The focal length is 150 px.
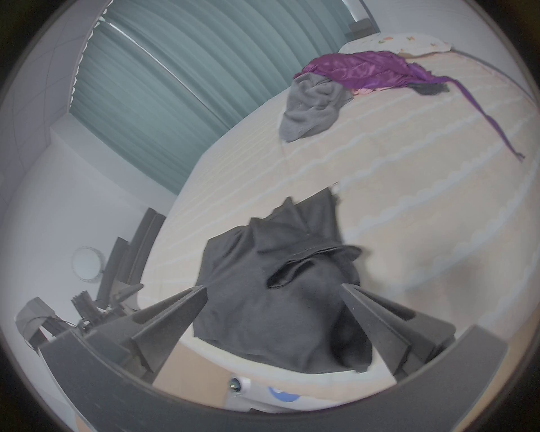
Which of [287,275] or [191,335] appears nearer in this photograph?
[287,275]

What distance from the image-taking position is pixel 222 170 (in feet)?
1.933

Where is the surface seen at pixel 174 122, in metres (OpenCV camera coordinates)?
(-1.129, -1.107, 1.351)

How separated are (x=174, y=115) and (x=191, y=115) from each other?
0.222 metres

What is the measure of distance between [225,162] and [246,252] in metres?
0.530

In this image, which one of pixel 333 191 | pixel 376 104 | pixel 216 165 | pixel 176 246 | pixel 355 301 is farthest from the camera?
pixel 216 165

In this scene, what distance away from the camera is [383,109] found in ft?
0.707

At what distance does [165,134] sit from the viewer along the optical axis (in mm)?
1456

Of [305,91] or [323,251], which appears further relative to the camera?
[305,91]

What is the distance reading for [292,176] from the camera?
0.280 metres

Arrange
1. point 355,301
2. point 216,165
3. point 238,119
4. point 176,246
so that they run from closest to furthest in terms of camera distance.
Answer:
point 355,301, point 176,246, point 216,165, point 238,119

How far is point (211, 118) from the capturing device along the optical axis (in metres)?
1.366

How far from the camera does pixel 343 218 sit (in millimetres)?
176

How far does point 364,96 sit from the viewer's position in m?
0.277

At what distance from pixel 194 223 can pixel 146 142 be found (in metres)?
2.035

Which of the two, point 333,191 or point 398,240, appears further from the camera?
point 333,191

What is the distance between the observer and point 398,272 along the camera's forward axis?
10.7 centimetres

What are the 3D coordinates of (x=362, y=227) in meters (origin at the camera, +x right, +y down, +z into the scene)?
(0.109, 0.013, 0.154)

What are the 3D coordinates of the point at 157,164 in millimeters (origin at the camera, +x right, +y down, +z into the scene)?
(-1720, -796, 1809)

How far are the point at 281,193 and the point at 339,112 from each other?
272mm

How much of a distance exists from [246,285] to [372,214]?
183 millimetres

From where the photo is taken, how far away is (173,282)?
37.6 centimetres

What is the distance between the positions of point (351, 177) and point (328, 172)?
4.3 centimetres
